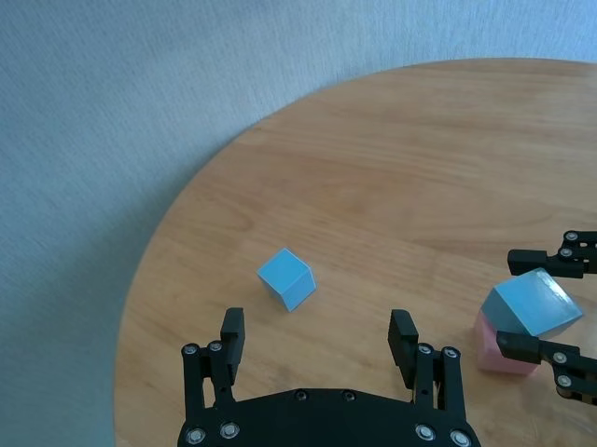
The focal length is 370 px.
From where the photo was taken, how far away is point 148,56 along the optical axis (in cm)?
36.4

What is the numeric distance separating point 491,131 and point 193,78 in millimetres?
319

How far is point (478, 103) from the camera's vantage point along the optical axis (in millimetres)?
401

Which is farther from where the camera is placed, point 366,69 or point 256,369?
point 366,69

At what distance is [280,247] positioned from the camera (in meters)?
0.333

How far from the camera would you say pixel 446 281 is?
0.905 feet

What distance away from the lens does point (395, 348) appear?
0.162 m

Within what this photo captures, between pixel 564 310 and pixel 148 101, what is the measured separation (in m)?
0.399

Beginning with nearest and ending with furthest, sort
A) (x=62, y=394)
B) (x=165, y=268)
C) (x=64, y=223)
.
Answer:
(x=165, y=268) → (x=64, y=223) → (x=62, y=394)

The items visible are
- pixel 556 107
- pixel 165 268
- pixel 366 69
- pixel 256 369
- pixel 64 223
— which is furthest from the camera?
pixel 366 69

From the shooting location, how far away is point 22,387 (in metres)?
0.521

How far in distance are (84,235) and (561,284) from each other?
1.574 feet

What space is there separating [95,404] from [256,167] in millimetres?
527

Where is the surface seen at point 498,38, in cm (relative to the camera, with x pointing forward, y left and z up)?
(63.0, -35.5, 32.9)

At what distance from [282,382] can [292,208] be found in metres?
0.166

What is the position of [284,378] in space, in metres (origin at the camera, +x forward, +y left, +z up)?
(0.256, 0.006, -0.106)

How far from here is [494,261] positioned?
27.8cm

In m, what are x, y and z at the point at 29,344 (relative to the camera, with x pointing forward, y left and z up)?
(0.486, 0.355, -0.157)

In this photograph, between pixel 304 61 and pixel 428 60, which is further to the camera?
pixel 428 60

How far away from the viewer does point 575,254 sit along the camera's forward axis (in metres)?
0.187

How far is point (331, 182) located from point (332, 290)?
0.125 meters

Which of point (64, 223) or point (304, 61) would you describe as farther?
point (304, 61)

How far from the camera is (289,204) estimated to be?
36.5 cm
